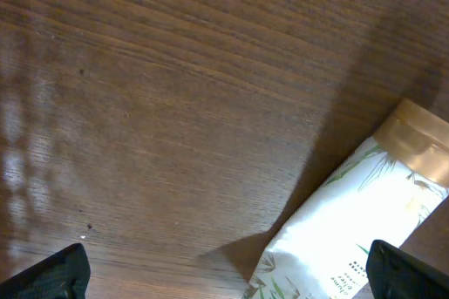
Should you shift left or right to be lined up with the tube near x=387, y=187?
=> right
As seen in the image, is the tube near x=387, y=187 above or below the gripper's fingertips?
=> above
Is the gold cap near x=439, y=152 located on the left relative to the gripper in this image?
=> no
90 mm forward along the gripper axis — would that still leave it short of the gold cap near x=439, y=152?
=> no
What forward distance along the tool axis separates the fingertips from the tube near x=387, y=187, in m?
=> 0.057 m
